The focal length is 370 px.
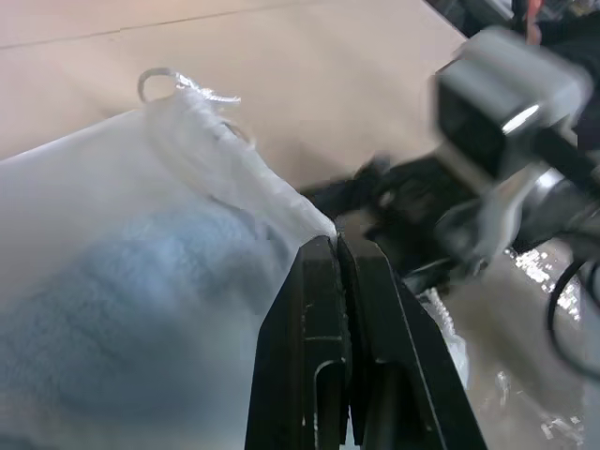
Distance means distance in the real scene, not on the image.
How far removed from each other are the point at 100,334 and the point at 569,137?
161 millimetres

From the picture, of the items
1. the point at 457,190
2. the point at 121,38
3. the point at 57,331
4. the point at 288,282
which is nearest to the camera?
the point at 288,282

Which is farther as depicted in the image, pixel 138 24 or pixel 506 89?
pixel 138 24

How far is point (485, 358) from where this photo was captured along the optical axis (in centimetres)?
21.9

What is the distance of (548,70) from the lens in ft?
0.382

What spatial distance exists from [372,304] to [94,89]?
0.668 feet

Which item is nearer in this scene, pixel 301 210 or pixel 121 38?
pixel 301 210

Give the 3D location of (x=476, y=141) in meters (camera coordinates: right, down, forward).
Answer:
(0.064, -0.031, 0.132)

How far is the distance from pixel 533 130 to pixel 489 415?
0.158 m

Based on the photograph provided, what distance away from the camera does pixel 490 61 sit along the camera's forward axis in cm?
12.5

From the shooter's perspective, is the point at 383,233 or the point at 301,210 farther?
the point at 383,233

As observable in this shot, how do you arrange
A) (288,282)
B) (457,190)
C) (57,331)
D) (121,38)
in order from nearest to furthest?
(288,282) < (57,331) < (457,190) < (121,38)

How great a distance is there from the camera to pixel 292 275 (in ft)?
0.243

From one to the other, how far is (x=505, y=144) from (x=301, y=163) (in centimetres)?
13.6

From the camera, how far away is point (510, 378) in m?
0.219

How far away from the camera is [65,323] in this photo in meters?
0.110

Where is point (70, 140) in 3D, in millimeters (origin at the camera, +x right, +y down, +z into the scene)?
(-108, -41, 172)

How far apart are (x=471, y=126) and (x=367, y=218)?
5.9cm

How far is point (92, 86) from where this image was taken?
0.200 meters

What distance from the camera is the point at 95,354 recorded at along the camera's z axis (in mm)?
108

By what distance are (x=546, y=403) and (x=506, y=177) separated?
166mm

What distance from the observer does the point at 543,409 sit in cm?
21.7

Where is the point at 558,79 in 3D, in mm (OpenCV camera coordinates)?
(81, -46, 114)
